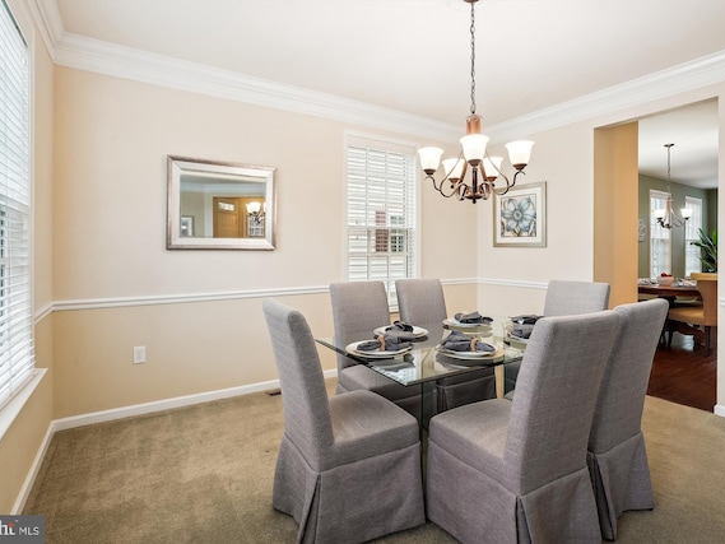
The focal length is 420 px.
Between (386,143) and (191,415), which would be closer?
(191,415)

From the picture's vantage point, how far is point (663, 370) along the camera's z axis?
408cm

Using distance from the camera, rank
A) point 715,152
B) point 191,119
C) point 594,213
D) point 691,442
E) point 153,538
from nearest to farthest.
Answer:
1. point 153,538
2. point 691,442
3. point 191,119
4. point 594,213
5. point 715,152

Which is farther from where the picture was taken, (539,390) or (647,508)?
(647,508)

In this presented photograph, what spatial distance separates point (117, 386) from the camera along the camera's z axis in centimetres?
296

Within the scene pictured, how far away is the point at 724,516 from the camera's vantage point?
1.85m

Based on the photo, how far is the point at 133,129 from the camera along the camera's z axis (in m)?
2.95

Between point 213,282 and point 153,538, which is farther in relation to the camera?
point 213,282

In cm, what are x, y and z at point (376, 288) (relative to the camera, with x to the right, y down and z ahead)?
(10, 12, 292)

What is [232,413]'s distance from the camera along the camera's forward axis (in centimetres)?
304

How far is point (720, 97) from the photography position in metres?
2.98

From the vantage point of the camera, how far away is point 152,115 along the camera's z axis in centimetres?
302

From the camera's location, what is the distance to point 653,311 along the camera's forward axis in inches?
65.5

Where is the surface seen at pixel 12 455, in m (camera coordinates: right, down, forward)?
(-1.50, 0.78, 1.78)

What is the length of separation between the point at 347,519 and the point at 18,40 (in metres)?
2.62

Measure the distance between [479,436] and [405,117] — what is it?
3.37m

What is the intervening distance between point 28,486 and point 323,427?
1.61 metres

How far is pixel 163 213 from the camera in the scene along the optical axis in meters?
3.07

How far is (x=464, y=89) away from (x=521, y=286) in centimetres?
205

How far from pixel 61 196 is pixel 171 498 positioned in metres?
2.03

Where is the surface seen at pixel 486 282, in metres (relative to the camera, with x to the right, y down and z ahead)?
(1.42, 0.12, 4.76)

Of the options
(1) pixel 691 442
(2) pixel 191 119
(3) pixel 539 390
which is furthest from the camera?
(2) pixel 191 119

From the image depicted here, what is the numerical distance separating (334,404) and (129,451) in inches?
56.3
